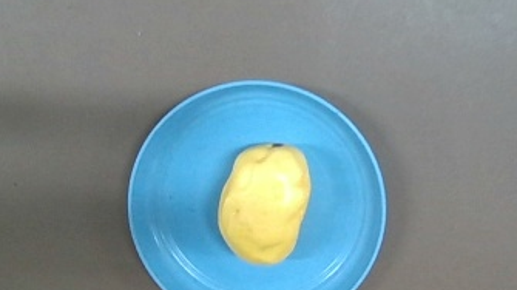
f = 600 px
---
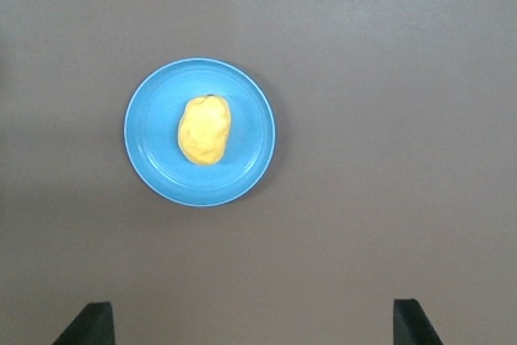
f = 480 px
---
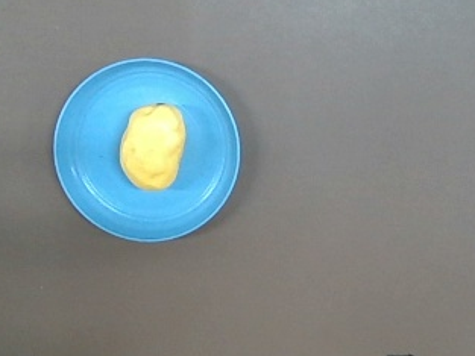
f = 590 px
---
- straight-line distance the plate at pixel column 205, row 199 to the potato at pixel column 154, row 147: 86 mm.
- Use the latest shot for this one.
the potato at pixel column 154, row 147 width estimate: 65 mm.
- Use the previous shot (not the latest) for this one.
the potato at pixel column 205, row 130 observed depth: 596 mm.
